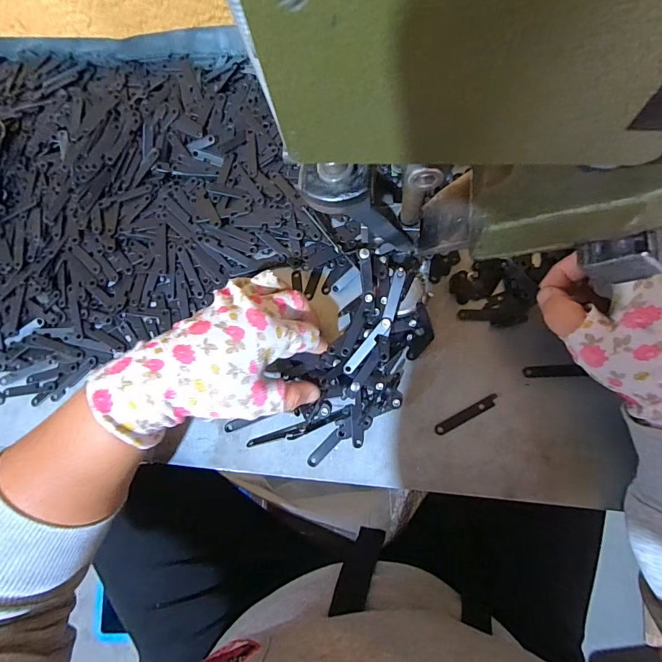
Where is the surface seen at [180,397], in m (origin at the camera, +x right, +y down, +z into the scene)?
(-0.090, 0.039, 0.237)

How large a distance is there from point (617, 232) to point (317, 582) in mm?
408

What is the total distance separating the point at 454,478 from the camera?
0.30m

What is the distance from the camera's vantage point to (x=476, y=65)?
0.08m

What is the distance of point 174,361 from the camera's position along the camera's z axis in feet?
0.78

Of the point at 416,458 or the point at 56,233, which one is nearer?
the point at 416,458

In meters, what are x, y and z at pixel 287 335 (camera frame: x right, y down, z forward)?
(-0.029, 0.003, 0.266)

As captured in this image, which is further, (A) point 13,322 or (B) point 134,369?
(A) point 13,322

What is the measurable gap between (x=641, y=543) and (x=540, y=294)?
6.96 inches

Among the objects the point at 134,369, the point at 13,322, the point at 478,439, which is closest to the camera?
the point at 134,369

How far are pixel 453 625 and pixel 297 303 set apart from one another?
287 millimetres

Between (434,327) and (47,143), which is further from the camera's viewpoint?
(47,143)

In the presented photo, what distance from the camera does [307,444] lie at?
319mm

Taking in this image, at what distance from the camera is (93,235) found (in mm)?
363

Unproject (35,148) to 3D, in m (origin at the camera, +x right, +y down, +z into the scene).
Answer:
(-0.285, -0.176, 0.383)

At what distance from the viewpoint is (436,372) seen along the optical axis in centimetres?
32.1

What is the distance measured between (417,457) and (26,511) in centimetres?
25.1

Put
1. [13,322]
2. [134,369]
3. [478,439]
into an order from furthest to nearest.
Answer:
[13,322] > [478,439] > [134,369]

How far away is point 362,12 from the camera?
0.07 metres

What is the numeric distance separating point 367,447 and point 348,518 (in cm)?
24.7

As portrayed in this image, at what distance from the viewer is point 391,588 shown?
0.38 metres

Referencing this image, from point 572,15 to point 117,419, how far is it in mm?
252

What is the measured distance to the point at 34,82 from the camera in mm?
400
